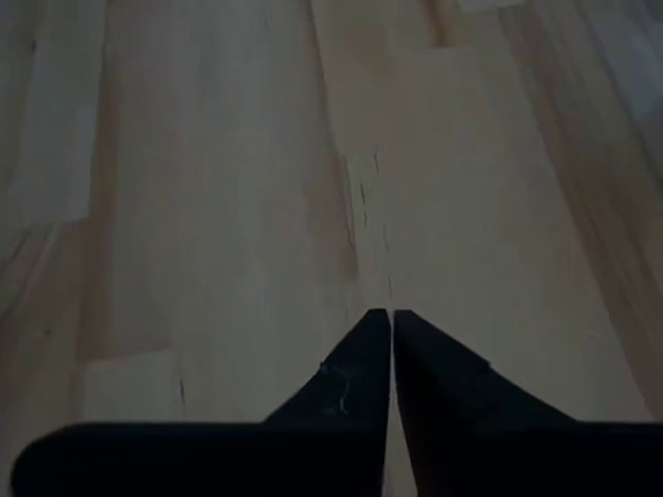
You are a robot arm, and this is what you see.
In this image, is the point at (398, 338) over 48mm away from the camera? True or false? True
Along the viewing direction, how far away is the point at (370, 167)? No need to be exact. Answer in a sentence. In this image, the depth of the point at (370, 167) is roughly 238mm.
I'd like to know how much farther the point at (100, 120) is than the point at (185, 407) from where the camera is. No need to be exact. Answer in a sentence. Taking the point at (185, 407) as the reference, the point at (100, 120) is farther away by 69mm.
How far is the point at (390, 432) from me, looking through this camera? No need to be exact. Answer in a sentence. The camera is separated from the point at (390, 432) by 186mm.
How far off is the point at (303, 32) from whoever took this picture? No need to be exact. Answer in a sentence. The camera sees the point at (303, 32) at a depth of 281mm.
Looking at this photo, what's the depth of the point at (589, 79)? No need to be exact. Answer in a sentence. The distance between the lens and the point at (589, 79) is 248mm.
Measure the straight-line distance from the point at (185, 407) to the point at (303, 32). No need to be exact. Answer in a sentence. From the point at (185, 407) to the point at (303, 32) it is 227mm.
